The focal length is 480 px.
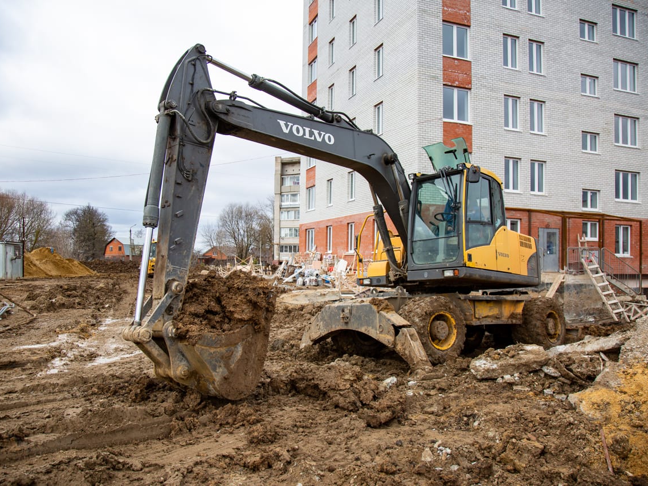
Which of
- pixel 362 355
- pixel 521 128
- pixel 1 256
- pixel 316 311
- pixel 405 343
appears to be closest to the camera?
pixel 405 343

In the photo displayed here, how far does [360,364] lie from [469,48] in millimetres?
18480

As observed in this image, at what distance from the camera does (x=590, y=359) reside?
19.1ft

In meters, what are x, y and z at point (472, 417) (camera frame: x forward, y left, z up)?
(4.74, -1.46, -1.72)

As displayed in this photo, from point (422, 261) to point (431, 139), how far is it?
14.3 m

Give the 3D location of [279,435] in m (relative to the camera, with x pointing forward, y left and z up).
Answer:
(4.22, 0.39, -1.69)

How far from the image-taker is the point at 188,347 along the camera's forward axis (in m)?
4.25

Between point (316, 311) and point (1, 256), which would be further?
point (1, 256)

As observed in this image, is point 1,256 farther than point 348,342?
Yes

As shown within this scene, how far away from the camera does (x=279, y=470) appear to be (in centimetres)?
361

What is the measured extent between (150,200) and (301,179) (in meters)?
26.8

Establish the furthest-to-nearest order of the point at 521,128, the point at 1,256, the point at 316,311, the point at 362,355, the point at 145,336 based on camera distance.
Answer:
1. the point at 1,256
2. the point at 521,128
3. the point at 316,311
4. the point at 362,355
5. the point at 145,336

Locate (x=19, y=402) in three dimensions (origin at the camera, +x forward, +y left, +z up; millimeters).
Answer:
(5003, 3205, -1677)

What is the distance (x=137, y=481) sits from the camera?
340 cm

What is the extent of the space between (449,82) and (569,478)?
19.4 metres

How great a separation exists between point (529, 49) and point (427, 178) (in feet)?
61.7

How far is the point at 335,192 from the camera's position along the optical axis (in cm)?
2698

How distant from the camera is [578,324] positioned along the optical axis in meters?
13.9

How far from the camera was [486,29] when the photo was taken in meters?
21.5

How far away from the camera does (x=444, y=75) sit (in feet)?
68.0

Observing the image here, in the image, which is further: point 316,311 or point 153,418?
point 316,311

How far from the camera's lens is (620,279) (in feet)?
63.2

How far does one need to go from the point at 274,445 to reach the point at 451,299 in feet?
13.9
